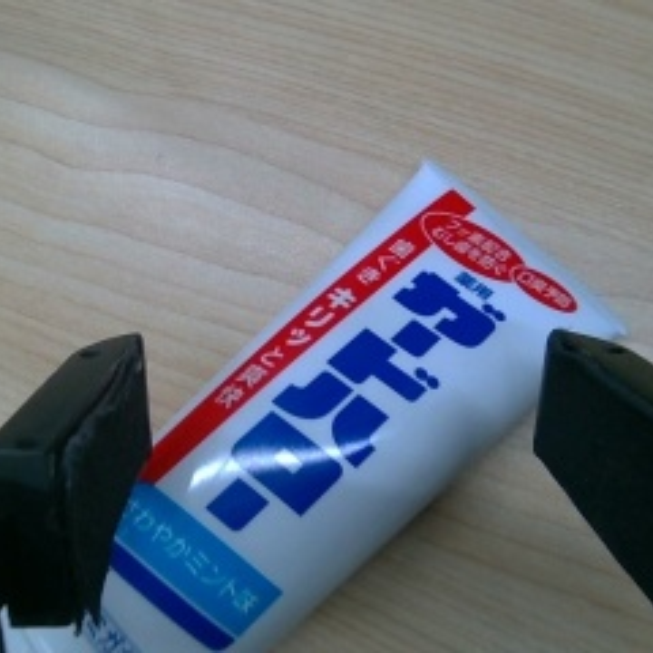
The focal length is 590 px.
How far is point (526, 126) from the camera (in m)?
0.160
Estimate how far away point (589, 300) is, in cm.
11.7
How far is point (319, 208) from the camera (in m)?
0.156
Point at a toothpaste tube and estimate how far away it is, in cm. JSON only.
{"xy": [330, 450], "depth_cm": 10.8}
